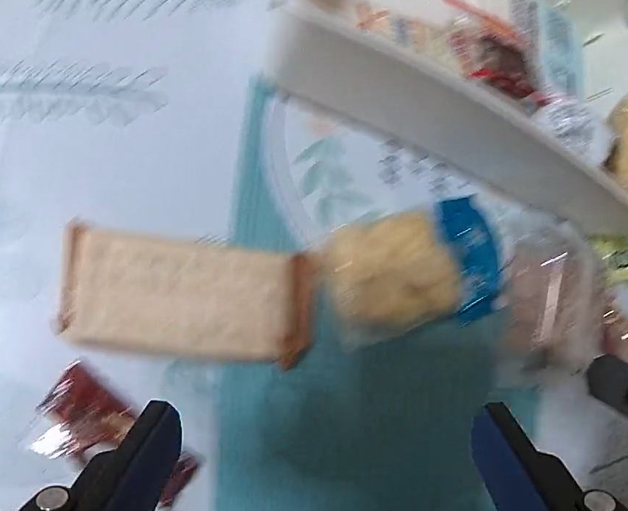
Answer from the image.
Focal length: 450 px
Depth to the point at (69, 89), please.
about 21.7 cm
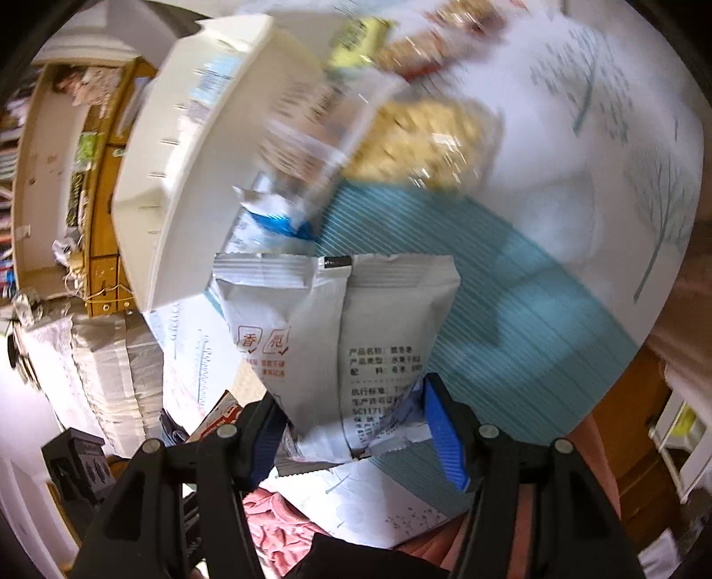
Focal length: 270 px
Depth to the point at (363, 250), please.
about 19.5 cm
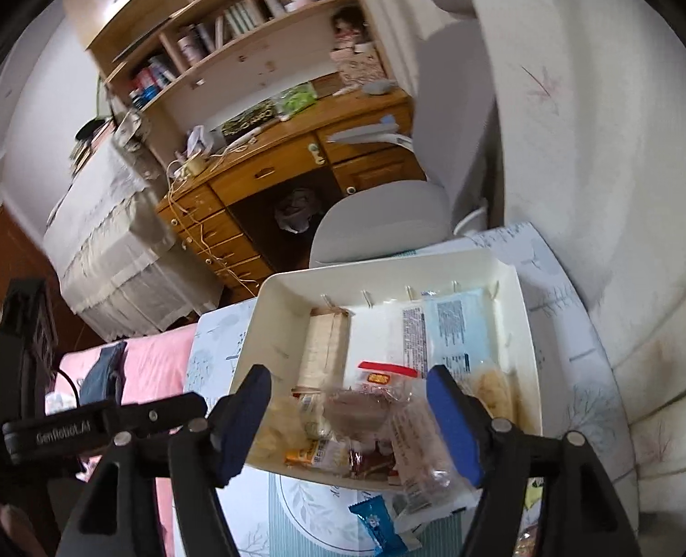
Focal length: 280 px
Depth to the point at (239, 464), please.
about 7.3 cm
